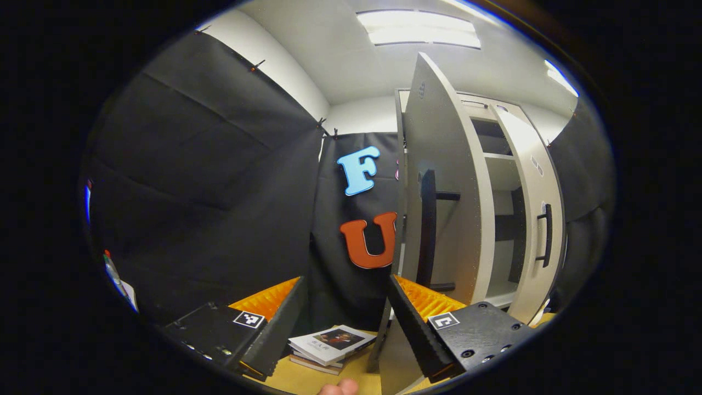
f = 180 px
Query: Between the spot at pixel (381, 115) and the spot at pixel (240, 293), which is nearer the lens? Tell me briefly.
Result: Closer: the spot at pixel (240, 293)
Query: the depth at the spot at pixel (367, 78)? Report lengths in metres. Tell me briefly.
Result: Roughly 1.323 m.
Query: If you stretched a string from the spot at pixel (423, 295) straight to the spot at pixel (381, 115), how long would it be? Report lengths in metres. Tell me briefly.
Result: About 1.673 m.
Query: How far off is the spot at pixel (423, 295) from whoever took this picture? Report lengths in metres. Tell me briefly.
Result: Around 0.099 m.
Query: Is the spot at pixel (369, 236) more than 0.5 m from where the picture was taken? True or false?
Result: True
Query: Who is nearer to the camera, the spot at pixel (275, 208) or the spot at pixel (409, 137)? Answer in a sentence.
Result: The spot at pixel (409, 137) is nearer.
